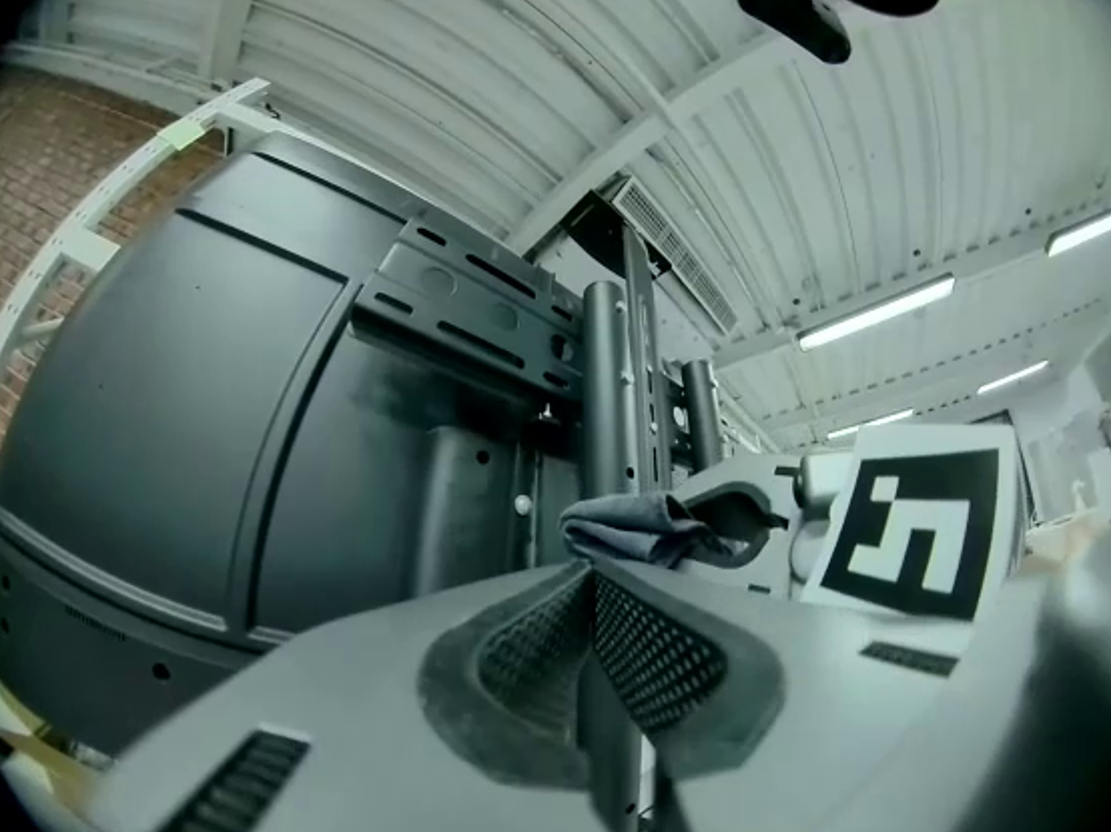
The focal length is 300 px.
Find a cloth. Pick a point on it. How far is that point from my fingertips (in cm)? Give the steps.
Where the fingertips would meet: at (604, 550), depth ~ 11.0 cm
Cloth: at (652, 528), depth ~ 15.1 cm
Forward = object depth - fingertip depth = 15.1 - 11.0 = 4.1 cm
Right of the fingertips ~ 2.8 cm
Down from the fingertips ~ 0.8 cm
Total distance = sqrt(forward**2 + right**2 + down**2) = sqrt(4.1**2 + 2.8**2 + 0.8**2) = 5.0 cm
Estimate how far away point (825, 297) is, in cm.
183.1
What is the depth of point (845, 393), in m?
2.981
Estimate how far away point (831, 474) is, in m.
0.107
